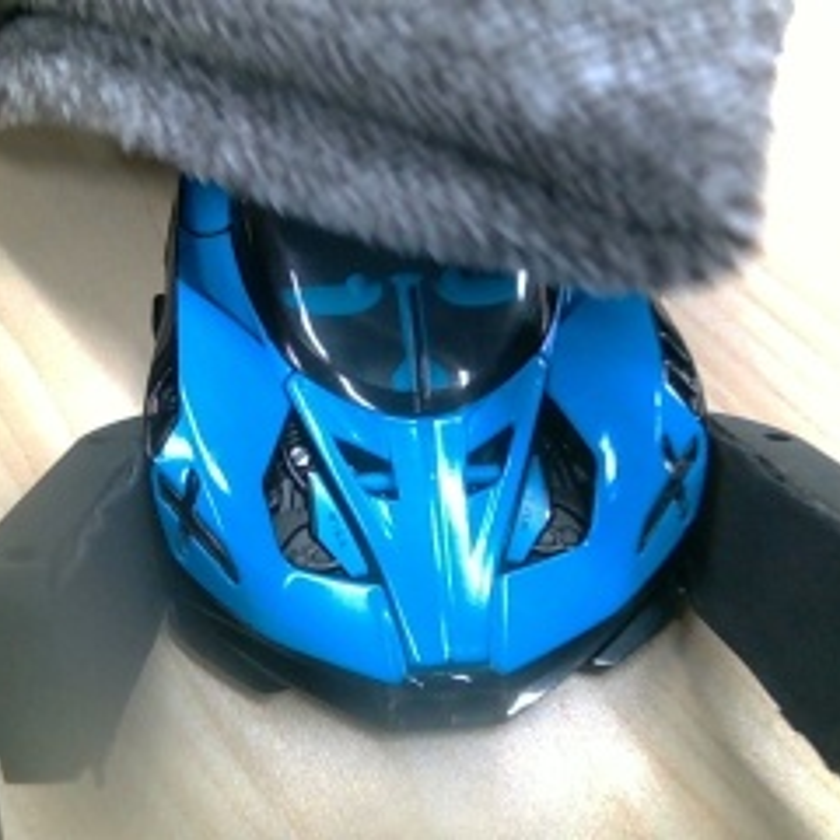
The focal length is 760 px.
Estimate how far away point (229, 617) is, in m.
0.077
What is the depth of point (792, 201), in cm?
14.0
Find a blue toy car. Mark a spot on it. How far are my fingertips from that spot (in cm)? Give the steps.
Where the fingertips would meet: at (419, 463), depth ≈ 11.2 cm
Blue toy car: at (425, 428), depth ≈ 7.7 cm
Ahead = object depth - fingertip depth = 7.7 - 11.2 = -3.5 cm
Right of the fingertips ≈ -0.2 cm
Down from the fingertips ≈ -0.6 cm
Distance = √(ahead² + right² + down²) = √((-3.5)² + (-0.2)² + (-0.6)²) = 3.6 cm
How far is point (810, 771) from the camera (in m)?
0.092
